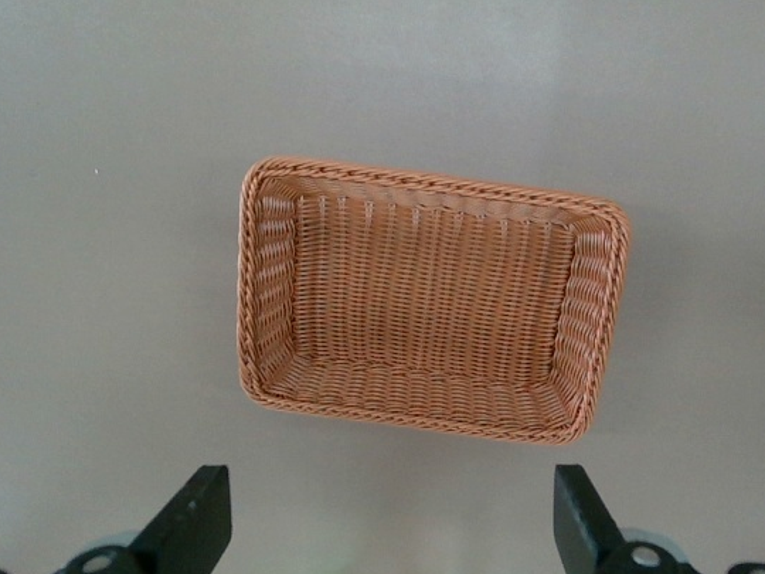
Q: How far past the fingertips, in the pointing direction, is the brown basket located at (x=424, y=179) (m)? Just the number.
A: 0.318
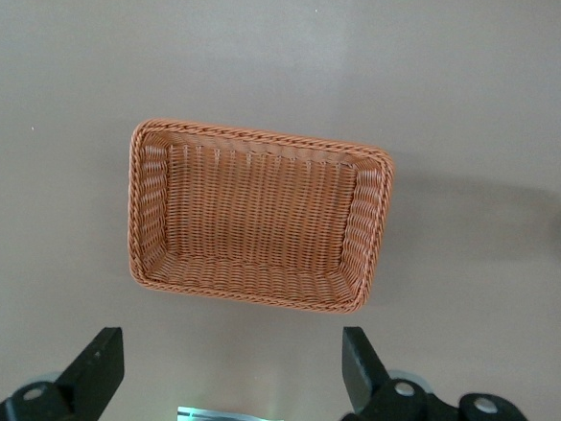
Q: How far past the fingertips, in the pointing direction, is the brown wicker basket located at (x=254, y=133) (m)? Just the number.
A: 0.317
